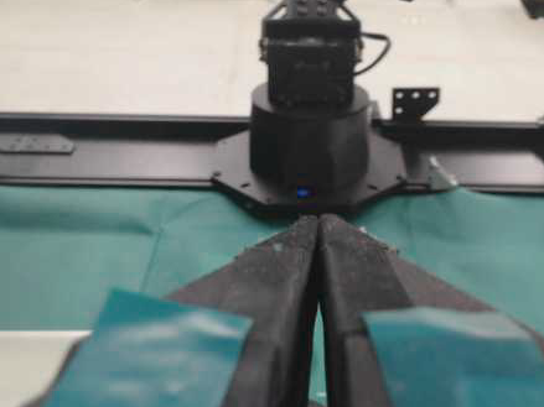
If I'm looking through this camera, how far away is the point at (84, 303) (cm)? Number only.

66.6

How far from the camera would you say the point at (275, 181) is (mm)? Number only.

809

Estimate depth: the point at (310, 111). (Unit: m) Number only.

0.785

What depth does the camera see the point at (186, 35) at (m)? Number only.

3.516

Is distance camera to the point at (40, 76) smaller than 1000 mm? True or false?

False.

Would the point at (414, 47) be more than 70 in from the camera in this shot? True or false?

True.

